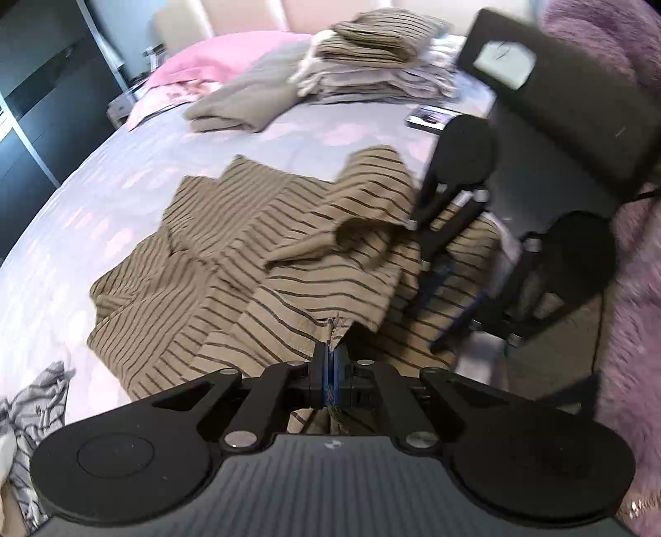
lens-to-surface at column 223, row 114 distance (inches):
21.5
camera-to-pale bed sheet at column 103, row 198 distance (inches):
24.0
the surface at column 234, row 128 / the beige garment at column 244, row 103 distance (inches):
2.7
viewer distance to the beige garment at column 244, row 103 (inches):
20.8
the pink pillow at column 223, row 62 depth from viewpoint (inches):
29.1
lens-to-surface at column 307, row 141 distance (inches):
17.7
